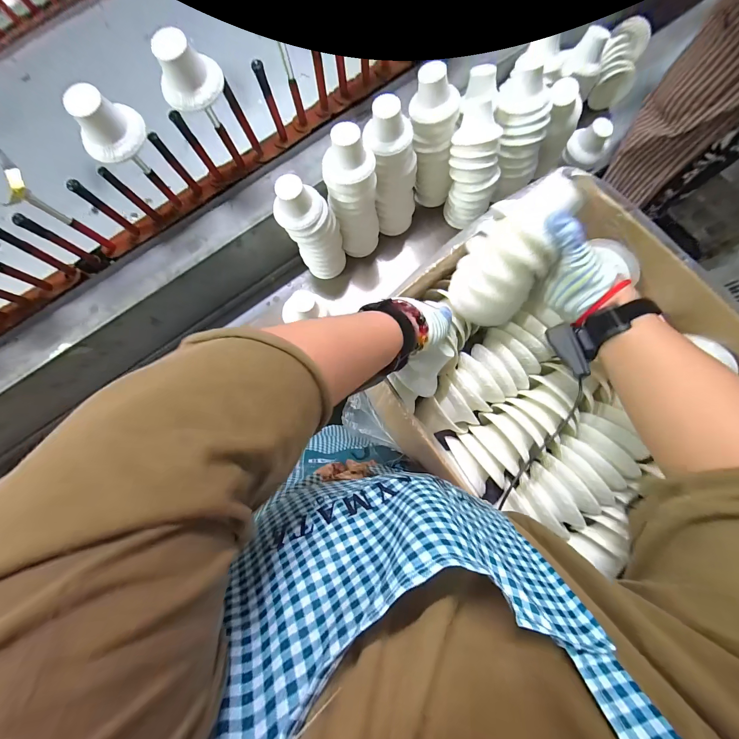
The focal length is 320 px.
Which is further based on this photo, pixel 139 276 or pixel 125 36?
pixel 125 36

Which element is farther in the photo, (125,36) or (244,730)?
(125,36)

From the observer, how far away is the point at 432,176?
76.5 centimetres

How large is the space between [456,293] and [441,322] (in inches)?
3.10

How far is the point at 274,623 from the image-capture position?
0.164m

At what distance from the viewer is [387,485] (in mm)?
237

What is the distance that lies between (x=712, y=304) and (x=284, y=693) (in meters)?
0.608

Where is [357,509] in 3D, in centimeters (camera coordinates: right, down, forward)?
(-0.9, 9.8, 22.3)

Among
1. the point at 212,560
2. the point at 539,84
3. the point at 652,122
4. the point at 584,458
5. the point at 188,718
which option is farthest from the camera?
the point at 652,122

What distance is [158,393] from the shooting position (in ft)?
0.514

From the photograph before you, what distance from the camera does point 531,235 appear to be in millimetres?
349

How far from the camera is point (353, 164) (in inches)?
22.66

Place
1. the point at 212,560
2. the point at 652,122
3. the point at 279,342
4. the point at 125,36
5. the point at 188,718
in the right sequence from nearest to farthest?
the point at 188,718 < the point at 212,560 < the point at 279,342 < the point at 652,122 < the point at 125,36

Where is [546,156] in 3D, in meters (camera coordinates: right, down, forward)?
(0.397, -0.478, 0.720)

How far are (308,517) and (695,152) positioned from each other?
3.710 feet

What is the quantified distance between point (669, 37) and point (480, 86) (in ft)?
2.313

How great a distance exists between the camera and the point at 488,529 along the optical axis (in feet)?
0.770

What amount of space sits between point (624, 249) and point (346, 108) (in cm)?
63.5

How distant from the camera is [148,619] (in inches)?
4.30

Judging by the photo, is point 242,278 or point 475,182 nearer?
point 475,182

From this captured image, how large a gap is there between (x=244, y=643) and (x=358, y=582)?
62mm

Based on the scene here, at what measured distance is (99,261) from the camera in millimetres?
674

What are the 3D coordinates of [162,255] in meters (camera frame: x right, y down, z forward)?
(-0.431, -0.237, 0.668)
